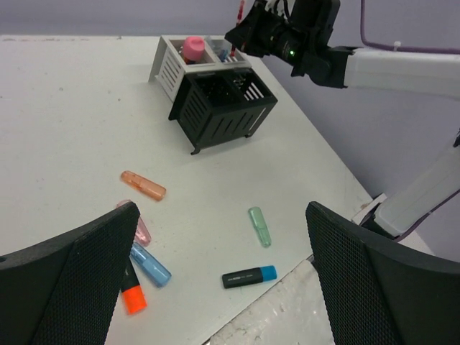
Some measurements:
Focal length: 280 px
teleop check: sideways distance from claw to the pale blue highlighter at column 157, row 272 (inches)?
My estimate is 4.4 in left.
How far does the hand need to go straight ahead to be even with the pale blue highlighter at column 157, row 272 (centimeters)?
9.7 cm.
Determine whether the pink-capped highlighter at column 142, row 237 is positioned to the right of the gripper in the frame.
no
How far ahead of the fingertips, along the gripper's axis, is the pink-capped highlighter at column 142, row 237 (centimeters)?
About 15.0 cm along the axis.
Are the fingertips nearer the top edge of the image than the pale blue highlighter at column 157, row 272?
Yes.
